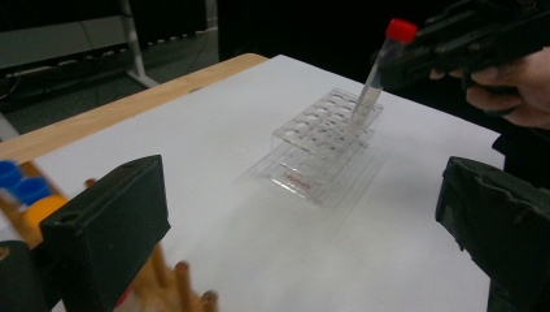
Between the tube at x=371, y=89 and the spot at x=324, y=139, the one lying at greater depth is the spot at x=324, y=139.
The camera sees the spot at x=266, y=154 at a depth of 15.9 inches.
The direct distance between the tube at x=371, y=89 and the spot at x=16, y=182 works out to 10.9 inches.
The z-distance from the camera to the spot at x=239, y=208 is 12.8 inches.
When the spot at x=173, y=117 and the spot at x=138, y=27 are compared by camera distance, the farther is the spot at x=138, y=27.
From where the picture was taken, the spot at x=217, y=89 is about 21.2 inches away.
The spot at x=16, y=182 appears at a camera distance of 7.1 inches.
As the crow flies, the spot at x=217, y=89 to the spot at x=173, y=117 is 4.8 inches.
